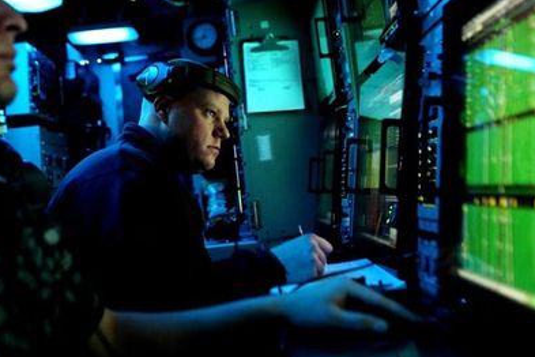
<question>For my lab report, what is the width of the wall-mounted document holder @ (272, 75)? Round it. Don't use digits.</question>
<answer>Twenty centimetres</answer>
